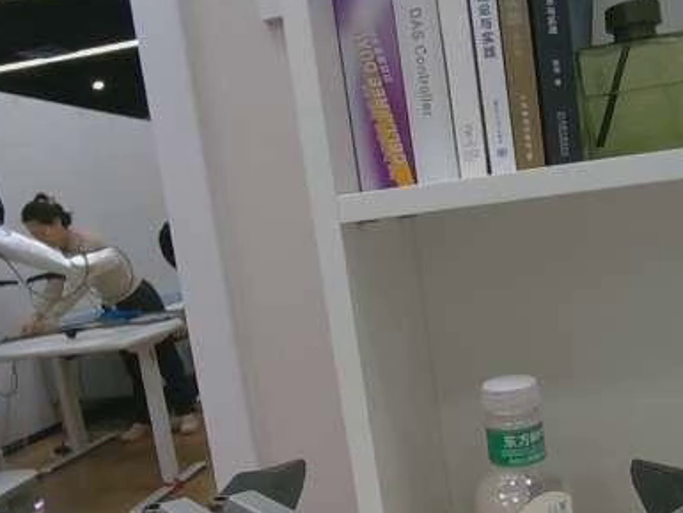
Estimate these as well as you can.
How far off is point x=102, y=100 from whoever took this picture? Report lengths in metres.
approx. 6.10 m
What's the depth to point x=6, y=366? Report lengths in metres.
approx. 4.08 m
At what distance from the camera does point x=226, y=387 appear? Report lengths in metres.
approx. 0.77 m
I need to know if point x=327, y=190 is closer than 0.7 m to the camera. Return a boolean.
true
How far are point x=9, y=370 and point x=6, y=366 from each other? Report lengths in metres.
approx. 0.03 m
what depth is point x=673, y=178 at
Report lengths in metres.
approx. 0.40 m
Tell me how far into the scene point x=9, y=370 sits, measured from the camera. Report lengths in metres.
approx. 4.10 m
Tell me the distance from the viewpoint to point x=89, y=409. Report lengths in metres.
approx. 4.61 m
